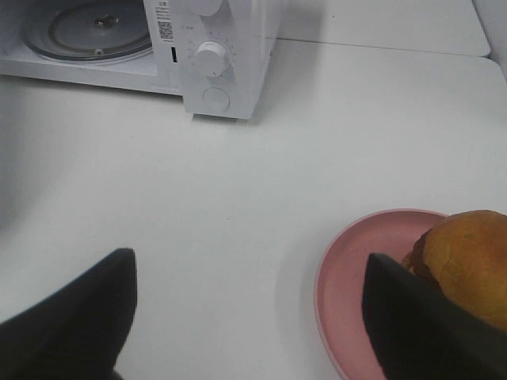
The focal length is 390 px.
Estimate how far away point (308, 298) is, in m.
0.369
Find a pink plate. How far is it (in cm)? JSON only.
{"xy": [390, 231], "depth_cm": 40.1}
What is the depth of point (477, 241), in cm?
26.7
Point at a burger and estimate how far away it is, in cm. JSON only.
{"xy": [458, 257], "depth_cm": 26.8}
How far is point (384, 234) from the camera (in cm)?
39.9
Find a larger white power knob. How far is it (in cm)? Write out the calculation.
Pixel: (211, 55)
Endpoints: (212, 41), (212, 76)
Span in the image = 76 - 41 = 35 px
Physical span ≈ 3.9 cm
Depth = focal length × physical span / span in the image = 390 × 3.9 / 35 = 43.5 cm
